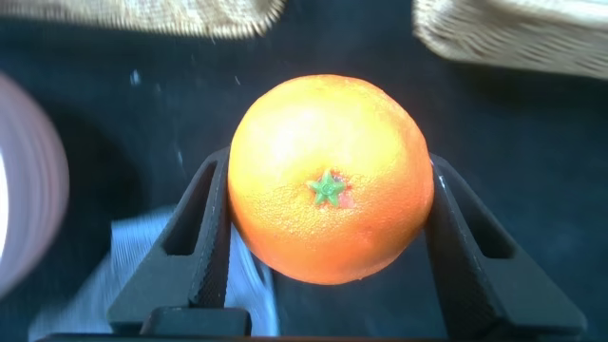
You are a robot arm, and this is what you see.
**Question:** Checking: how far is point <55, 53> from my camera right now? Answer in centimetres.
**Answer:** Looks like 19.1cm.

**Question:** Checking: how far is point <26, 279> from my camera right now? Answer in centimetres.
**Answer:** Looks like 20.9cm.

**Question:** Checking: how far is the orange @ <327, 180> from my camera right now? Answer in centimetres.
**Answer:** Looks like 9.1cm.

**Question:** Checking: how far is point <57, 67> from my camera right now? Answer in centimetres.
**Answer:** Looks like 19.2cm.

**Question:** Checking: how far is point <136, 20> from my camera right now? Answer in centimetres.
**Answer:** Looks like 17.8cm.

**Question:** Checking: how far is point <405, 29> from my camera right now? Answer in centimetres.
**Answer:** Looks like 18.2cm.

